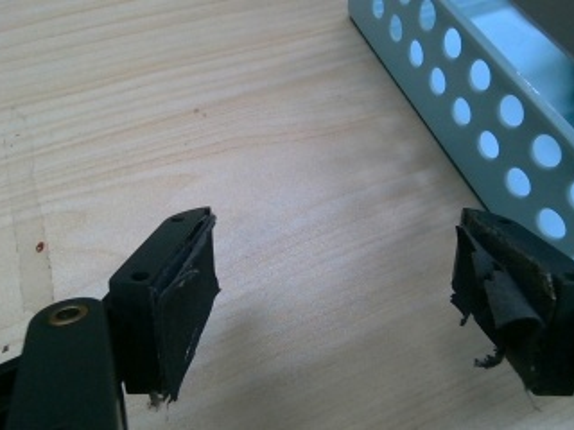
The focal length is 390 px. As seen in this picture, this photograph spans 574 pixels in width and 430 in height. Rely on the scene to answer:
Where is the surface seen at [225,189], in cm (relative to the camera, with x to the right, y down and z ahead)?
(-2.3, -1.0, 15.0)

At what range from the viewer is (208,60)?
0.18 meters

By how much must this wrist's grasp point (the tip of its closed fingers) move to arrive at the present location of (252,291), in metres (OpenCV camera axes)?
(-0.026, 0.018, 0.018)

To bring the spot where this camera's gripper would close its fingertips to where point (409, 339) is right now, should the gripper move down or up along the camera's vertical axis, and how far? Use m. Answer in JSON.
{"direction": "down", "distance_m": 0.032}

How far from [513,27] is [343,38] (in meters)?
0.08

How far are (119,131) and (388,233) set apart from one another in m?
0.12

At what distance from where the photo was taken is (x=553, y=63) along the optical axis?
168mm

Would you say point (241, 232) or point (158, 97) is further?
point (158, 97)

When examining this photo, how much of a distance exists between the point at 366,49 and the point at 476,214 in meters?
0.12

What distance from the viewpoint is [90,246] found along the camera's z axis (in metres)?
0.14

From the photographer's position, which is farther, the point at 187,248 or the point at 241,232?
the point at 241,232

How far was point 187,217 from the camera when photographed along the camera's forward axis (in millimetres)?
94

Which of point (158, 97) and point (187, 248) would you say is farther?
point (158, 97)

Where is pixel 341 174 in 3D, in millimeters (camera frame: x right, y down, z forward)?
(22, -16, 152)

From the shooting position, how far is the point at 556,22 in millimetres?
74

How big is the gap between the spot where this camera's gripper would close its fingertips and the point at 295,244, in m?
0.03

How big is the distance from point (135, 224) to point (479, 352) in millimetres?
125

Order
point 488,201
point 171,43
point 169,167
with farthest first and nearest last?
point 171,43 > point 169,167 > point 488,201

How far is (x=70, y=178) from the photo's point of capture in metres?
0.15

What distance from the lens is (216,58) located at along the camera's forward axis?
0.602 ft

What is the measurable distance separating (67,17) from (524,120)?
8.32 inches

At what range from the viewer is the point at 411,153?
0.512ft

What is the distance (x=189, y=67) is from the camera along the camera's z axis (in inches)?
7.14

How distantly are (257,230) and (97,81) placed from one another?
0.10 metres

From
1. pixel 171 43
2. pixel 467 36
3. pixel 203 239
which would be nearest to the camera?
pixel 203 239

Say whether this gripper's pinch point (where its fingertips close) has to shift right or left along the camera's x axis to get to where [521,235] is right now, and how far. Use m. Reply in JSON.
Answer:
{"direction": "right", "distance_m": 0.035}

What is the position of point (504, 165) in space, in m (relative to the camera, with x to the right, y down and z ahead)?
(0.068, -0.015, 0.119)
